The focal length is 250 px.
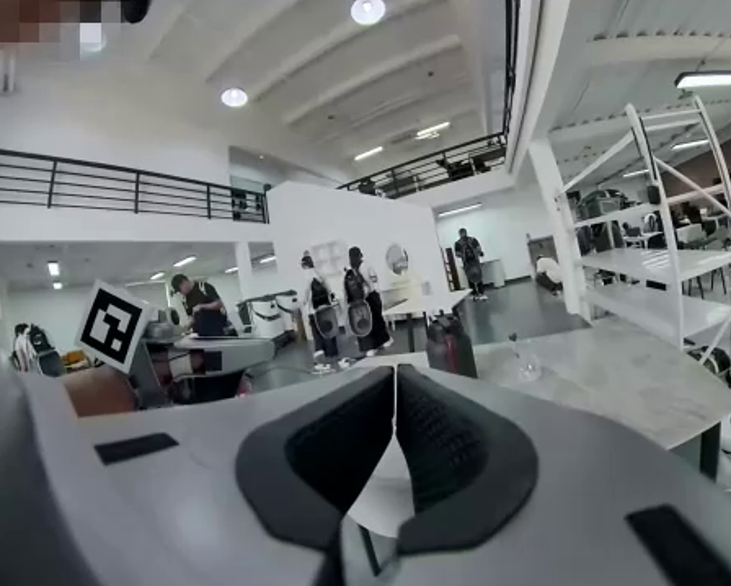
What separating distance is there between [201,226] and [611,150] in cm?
590.2

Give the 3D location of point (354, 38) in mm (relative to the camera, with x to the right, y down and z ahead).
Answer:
(-426, -5539, 3713)

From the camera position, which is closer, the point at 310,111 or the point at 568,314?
the point at 568,314

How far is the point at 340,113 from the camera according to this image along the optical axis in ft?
20.341

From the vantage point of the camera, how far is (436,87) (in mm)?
5371

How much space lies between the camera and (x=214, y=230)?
4585 mm

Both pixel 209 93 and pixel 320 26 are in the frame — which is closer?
pixel 320 26

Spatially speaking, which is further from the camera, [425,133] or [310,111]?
[425,133]

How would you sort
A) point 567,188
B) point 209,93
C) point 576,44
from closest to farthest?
point 576,44, point 567,188, point 209,93

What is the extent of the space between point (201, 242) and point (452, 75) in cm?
758.0

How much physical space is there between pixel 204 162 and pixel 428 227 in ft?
16.464

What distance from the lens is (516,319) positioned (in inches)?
125.33

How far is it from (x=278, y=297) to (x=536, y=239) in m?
6.124

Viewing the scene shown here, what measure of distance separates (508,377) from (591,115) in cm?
394.7

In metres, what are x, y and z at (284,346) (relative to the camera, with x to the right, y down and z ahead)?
(-1.569, 1.067, 4.821)

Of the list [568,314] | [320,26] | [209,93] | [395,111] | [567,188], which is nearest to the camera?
[567,188]

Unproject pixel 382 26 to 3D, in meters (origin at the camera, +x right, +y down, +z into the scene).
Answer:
(0.186, -5.658, 3.438)

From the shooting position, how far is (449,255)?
549.8 centimetres

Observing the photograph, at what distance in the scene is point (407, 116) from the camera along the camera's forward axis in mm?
6712

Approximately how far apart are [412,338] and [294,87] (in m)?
6.723

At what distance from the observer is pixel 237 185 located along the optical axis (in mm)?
5519

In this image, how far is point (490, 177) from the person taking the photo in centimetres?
463.6

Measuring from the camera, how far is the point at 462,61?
14.278 feet
